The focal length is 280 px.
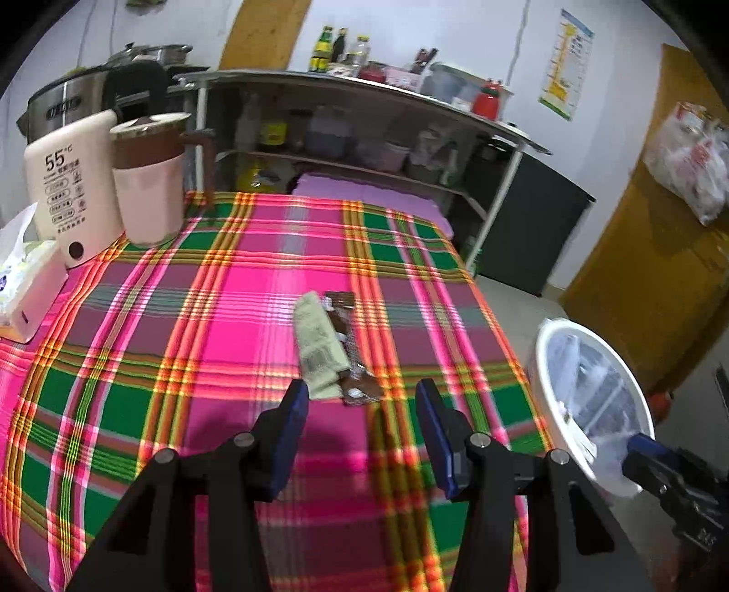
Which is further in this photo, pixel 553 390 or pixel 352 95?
pixel 352 95

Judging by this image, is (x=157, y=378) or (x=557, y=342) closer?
(x=157, y=378)

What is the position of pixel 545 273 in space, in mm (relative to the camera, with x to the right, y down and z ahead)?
(1023, -218, 1300)

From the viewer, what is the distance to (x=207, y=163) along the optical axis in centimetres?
22.4

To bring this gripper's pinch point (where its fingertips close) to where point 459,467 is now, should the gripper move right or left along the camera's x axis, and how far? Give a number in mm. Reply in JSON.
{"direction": "right", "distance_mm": 28}

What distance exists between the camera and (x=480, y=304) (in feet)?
0.934

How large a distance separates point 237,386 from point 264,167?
1.160m

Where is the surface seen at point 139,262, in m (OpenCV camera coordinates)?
(-0.224, -0.052, 0.217)

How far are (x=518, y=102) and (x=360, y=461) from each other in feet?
4.925

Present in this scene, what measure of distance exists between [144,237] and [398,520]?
33.6cm

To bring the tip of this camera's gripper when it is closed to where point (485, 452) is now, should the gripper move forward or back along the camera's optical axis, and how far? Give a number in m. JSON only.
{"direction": "back", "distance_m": 0.061}

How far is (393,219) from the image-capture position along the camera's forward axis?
0.379 m

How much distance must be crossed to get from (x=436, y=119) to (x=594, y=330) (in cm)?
129.4

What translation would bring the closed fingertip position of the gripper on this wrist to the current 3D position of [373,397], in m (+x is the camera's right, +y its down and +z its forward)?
(0.009, 0.019, 0.042)

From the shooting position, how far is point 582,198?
98.9cm

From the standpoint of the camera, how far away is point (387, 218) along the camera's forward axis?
37.5 cm

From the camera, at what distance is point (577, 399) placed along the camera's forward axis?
0.325m

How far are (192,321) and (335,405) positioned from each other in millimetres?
126

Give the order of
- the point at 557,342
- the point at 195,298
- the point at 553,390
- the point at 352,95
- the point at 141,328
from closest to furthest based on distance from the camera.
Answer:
the point at 141,328 → the point at 195,298 → the point at 557,342 → the point at 553,390 → the point at 352,95

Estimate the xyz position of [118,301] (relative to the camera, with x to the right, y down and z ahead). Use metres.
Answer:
(-0.211, -0.010, 0.177)

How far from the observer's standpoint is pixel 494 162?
40.02 inches

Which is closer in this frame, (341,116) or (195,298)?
(195,298)

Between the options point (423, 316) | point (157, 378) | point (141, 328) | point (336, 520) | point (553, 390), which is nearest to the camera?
point (336, 520)

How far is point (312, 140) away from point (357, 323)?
991mm

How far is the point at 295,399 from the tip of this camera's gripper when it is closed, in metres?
0.035

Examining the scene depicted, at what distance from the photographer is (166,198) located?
0.711 feet

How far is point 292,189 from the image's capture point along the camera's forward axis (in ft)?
3.486
